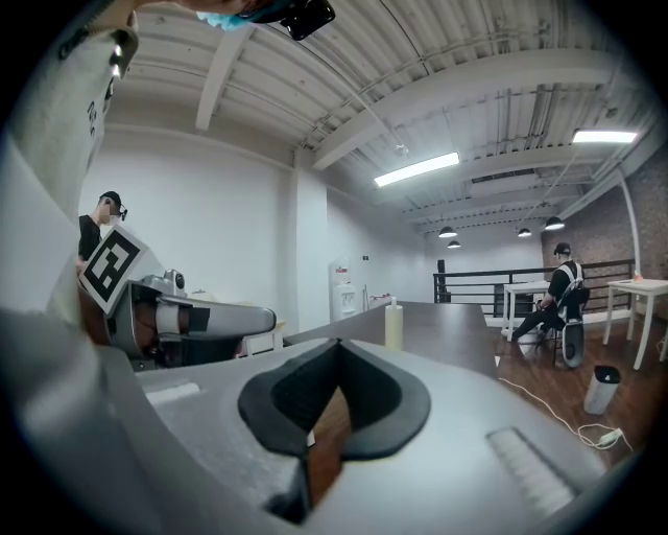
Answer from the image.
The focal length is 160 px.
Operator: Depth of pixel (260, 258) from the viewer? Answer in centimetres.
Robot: Close to 178.5 cm.
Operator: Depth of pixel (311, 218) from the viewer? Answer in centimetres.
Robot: Close to 203.1 cm.
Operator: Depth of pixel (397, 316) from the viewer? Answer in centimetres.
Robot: Close to 45.6 cm.
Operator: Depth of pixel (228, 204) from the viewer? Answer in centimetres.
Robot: Close to 152.1 cm.
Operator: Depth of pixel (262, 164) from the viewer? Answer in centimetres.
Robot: Close to 179.8 cm.
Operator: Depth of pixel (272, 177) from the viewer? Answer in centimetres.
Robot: Close to 191.3 cm.
